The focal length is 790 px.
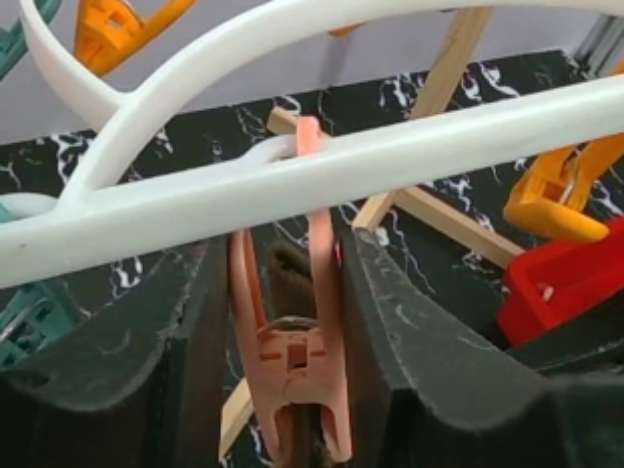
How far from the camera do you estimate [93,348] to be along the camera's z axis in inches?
3.37

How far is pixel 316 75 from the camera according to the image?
31.12 inches

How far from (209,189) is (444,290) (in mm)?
593

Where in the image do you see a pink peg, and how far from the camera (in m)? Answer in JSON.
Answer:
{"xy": [295, 398], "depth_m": 0.146}

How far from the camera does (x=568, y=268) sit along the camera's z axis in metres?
0.679

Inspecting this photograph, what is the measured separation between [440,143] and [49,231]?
0.225ft

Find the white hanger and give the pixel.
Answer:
[161,205]

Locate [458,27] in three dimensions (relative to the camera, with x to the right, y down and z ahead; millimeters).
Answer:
(110, -156, 578)

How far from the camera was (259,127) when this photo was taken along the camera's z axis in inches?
30.05

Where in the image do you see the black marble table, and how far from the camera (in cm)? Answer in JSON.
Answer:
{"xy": [187, 145], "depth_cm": 73.1}

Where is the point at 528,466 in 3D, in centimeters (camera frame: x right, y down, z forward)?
(1.0, 1.0, 3.6)

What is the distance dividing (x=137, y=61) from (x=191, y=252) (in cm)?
59.4

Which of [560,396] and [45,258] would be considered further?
[45,258]

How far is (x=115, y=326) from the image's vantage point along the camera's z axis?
0.302ft

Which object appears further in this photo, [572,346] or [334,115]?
[334,115]

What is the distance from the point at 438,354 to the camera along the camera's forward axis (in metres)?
0.085

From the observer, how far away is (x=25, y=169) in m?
0.677

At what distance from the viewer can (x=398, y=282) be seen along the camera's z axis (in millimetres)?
110

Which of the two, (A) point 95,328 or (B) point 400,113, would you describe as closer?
(A) point 95,328

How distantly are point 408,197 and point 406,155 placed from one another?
595 mm
